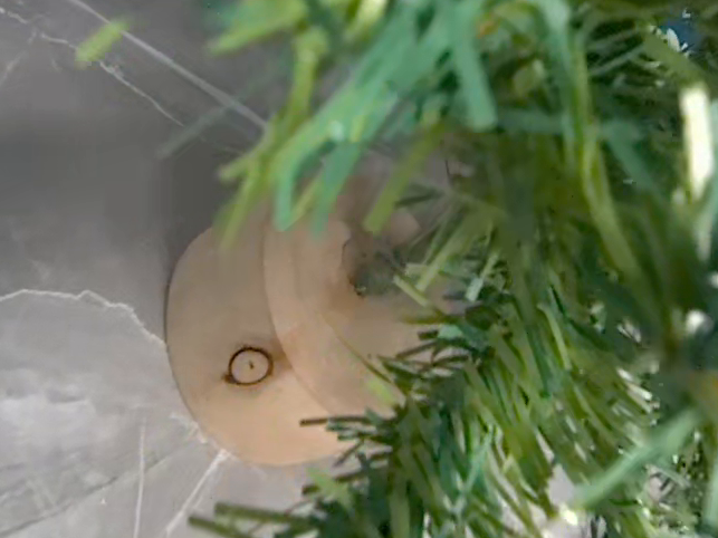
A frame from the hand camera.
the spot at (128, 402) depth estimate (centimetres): 22.5
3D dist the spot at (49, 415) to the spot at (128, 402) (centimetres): 2.2
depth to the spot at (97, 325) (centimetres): 22.6
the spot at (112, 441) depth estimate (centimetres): 21.8
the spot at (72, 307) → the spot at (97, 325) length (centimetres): 0.9
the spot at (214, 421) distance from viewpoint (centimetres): 23.5
